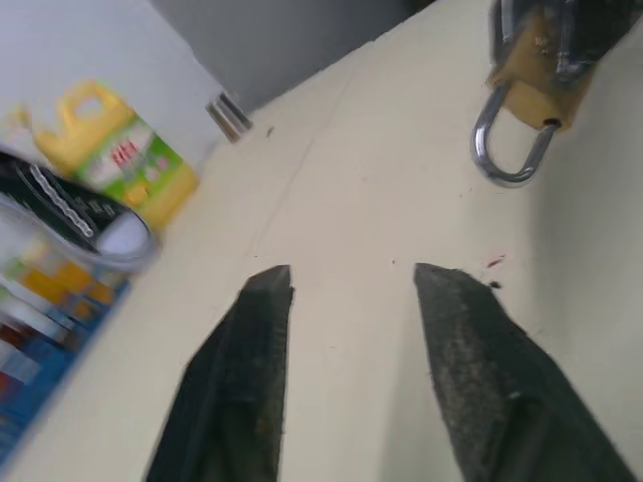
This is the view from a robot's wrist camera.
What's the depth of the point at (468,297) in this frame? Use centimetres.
I'd say 7.6 centimetres.
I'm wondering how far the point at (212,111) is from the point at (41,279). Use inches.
Somewhere around 16.6 inches.
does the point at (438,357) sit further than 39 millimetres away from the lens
Yes
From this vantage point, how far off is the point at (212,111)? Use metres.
Close to 0.773 metres.
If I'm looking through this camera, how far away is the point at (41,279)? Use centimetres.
54.3 centimetres or so.
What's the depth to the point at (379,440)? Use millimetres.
Depth: 154 millimetres.
